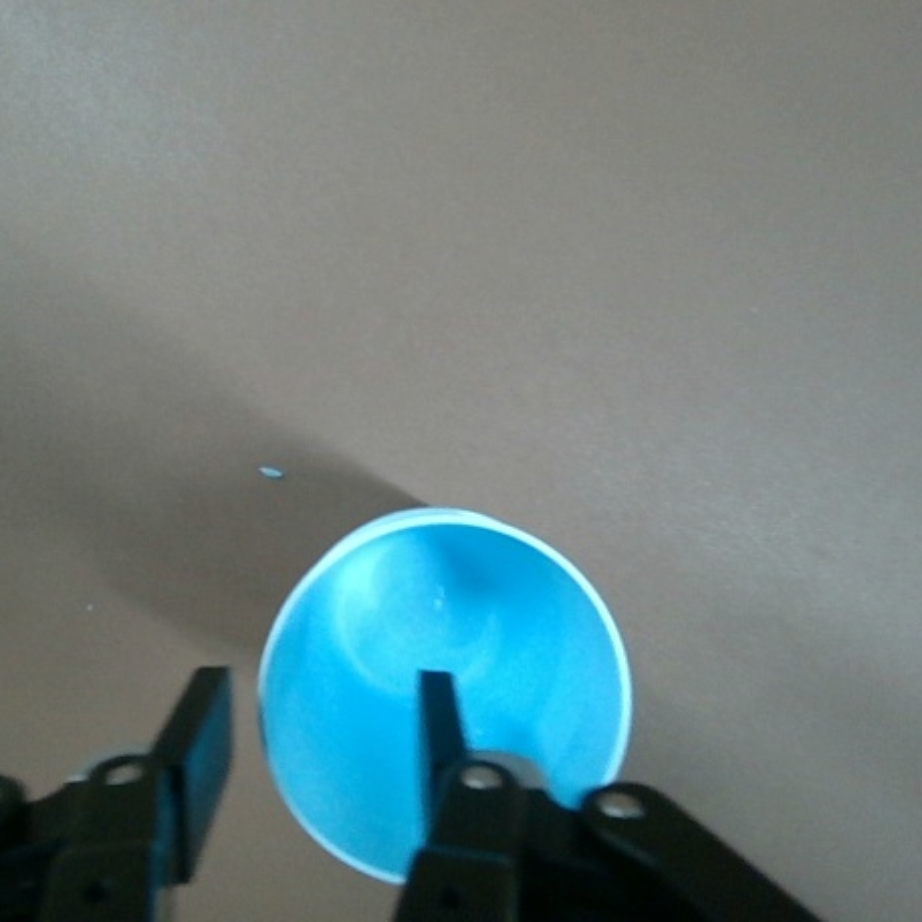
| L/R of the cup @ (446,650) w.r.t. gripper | right |
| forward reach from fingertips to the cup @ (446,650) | 9.6 centimeters |
